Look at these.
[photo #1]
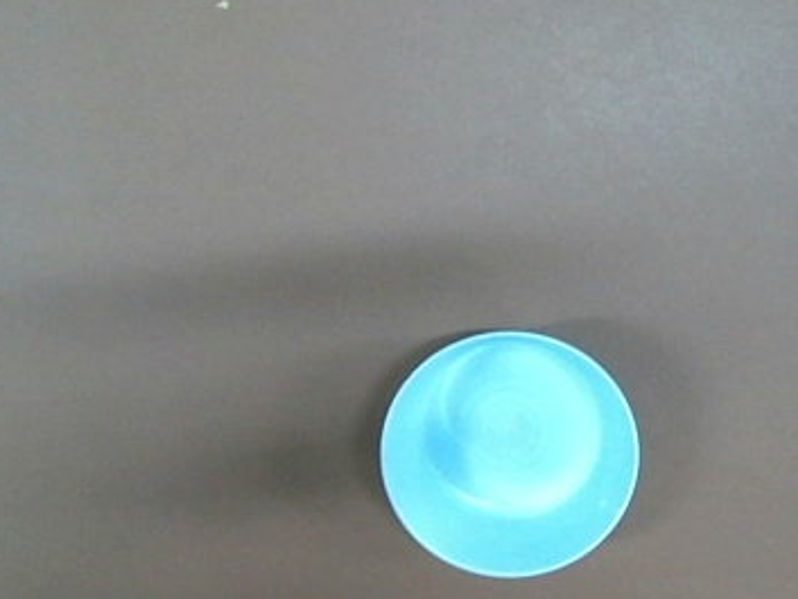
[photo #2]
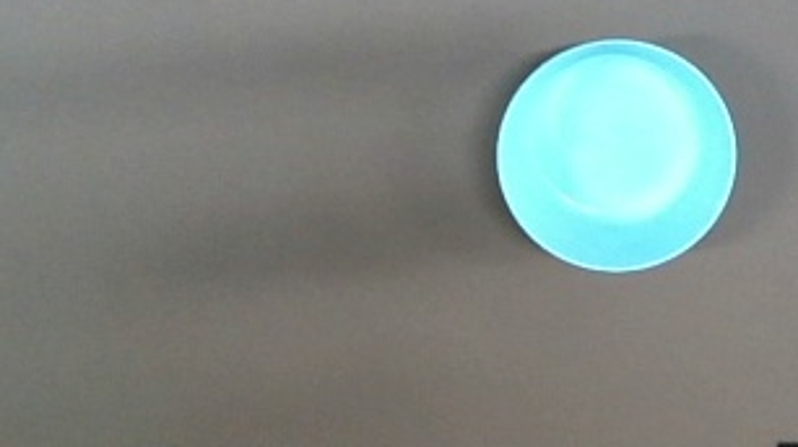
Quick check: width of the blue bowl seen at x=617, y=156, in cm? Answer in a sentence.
That'd be about 12.6cm.
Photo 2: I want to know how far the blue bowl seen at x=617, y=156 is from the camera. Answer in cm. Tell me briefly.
54.9cm, roughly.
